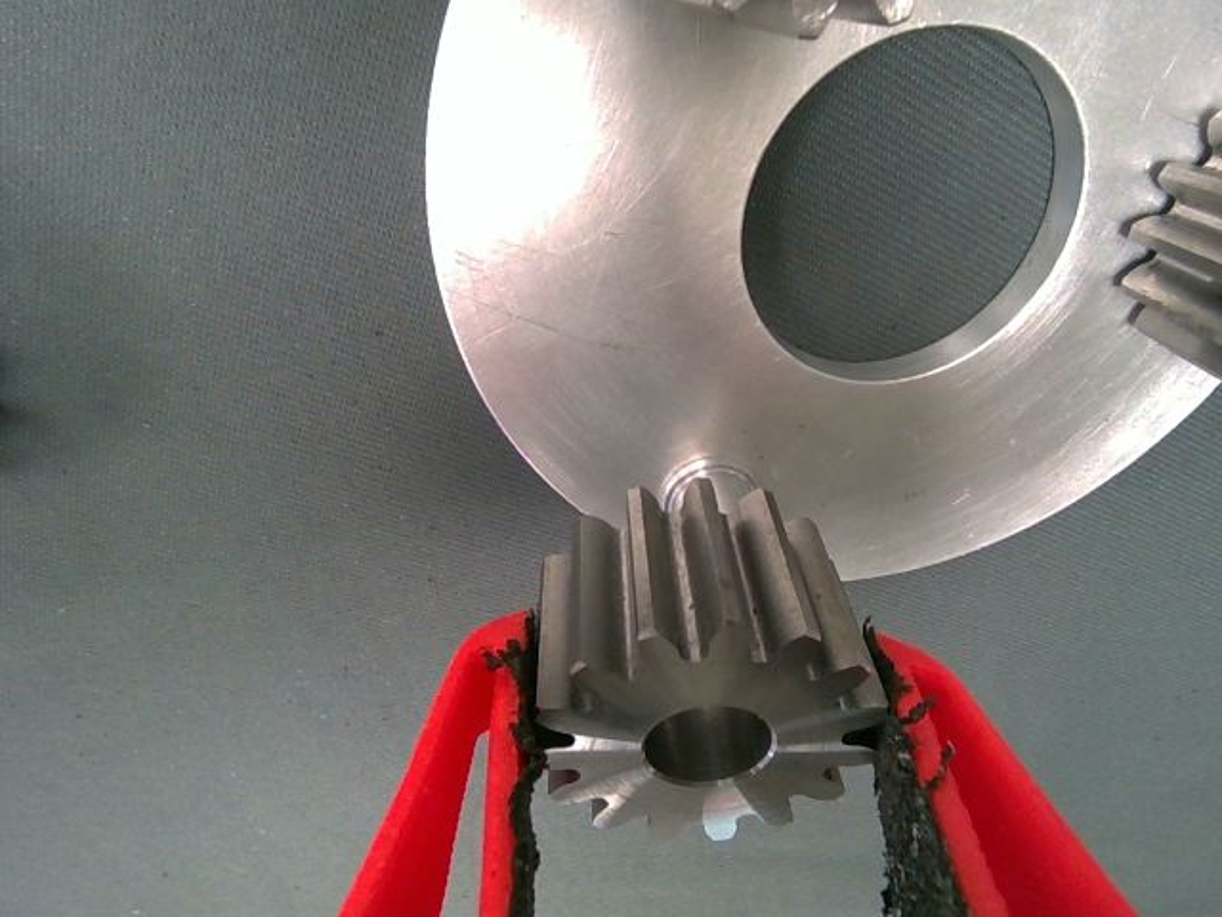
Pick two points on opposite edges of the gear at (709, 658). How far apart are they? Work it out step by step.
Physical span ≈ 3.6 cm
Edge pixels: (538, 688), (860, 632)
Span in the image = sqrt((860 - 538)^2 + (688 - 632)^2) = 327 px
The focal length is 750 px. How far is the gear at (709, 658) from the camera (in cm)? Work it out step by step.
Distance = focal length * physical span / span in the image = 750 * 3.6 / 327 = 8.3 cm
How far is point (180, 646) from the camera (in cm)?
15.0
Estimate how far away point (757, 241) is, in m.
0.115
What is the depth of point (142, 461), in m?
0.125
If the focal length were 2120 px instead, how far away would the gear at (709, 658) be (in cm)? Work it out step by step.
Distance = focal length * physical span / span in the image = 2120 * 3.6 / 327 = 23.3 cm
